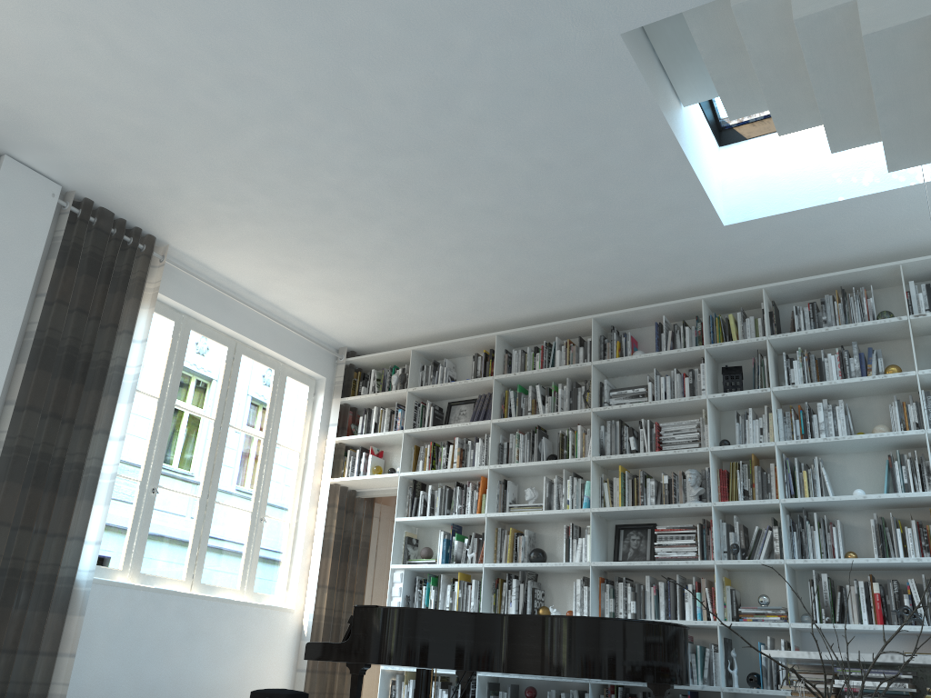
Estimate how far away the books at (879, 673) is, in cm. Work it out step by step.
Endpoints: (834, 674), (914, 674)
Physical size ~ 28.6 cm
Size in the image = 914 - 834 = 80 px
Focal length ~ 810 px
Distance = focal length * physical size / size in the image = 810 * 28.6 / 80 = 289.6 cm
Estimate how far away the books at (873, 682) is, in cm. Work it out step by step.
Endpoints: (833, 680), (908, 682)
Physical size ~ 26.6 cm
Size in the image = sqrt((908 - 833)**2 + (682 - 680)**2) = 75 px
Distance = focal length * physical size / size in the image = 810 * 26.6 / 75 = 287.3 cm
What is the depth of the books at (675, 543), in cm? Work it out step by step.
Endpoints: (654, 544), (697, 544)
Physical size ~ 28.8 cm
Size in the image = 697 - 654 = 43 px
Distance = focal length * physical size / size in the image = 810 * 28.8 / 43 = 542.5 cm
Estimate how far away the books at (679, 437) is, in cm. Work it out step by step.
Endpoints: (660, 439), (698, 436)
Physical size ~ 26.8 cm
Size in the image = sqrt((698 - 660)**2 + (439 - 436)**2) = 38 px
Distance = focal length * physical size / size in the image = 810 * 26.8 / 38 = 571.3 cm
